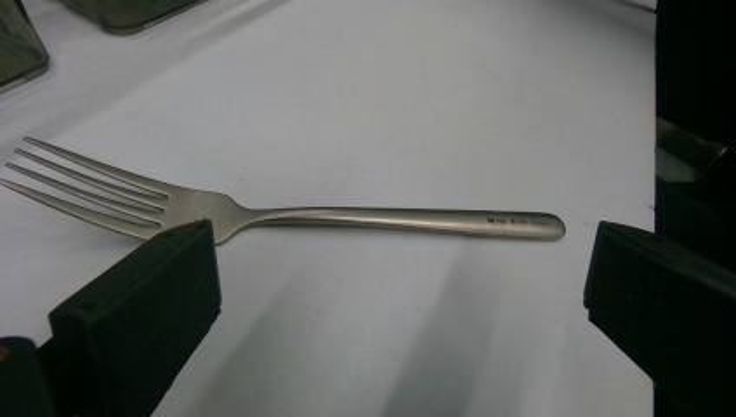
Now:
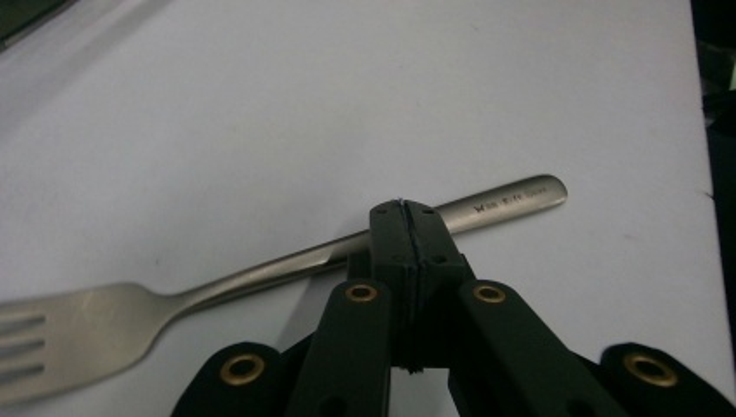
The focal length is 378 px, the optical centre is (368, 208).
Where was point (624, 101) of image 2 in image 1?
[594, 139]
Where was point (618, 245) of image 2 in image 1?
[578, 232]
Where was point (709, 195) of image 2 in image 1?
[651, 207]
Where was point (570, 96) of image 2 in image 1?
[553, 128]
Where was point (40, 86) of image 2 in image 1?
[163, 57]
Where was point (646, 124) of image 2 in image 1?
[610, 157]
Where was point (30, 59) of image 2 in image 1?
[157, 39]
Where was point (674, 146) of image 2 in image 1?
[629, 175]
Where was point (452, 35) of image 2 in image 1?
[467, 73]
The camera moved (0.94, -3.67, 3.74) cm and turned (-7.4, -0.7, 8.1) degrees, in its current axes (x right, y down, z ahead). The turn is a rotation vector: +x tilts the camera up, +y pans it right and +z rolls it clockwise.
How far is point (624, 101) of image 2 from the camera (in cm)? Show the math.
In image 1: (594, 139)
Lens distortion: small
Without the rotation = (594, 139) rotated by (7.4, 0.7, -8.1) degrees = (593, 53)
Shift in y = 53 - 101 = -48 px
Pixels from centre = 53 - 208 = -155 px
Depth = (focal length · move down - pixels from centre · move ahead) / shift = (378 · (-3.67) - (-155) · 3.74) / (-48) = (-1387.26 - (-579.7)) / (-48) = -807.56 / (-48) = 16.8 cm
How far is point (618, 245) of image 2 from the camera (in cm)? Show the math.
In image 1: (578, 232)
Lens distortion: small
Without the rotation = (578, 232) rotated by (7.4, 0.7, -8.1) degrees = (583, 153)
Shift in y = 153 - 245 = -92 px
Pixels from centre = 153 - 208 = -55 px
Depth = (focal length · move down - pixels from centre · move ahead) / shift = (378 · (-3.67) - (-55) · 3.74) / (-92) = (-1387.26 - (-205.7)) / (-92) = -1181.56 / (-92) = 12.8 cm
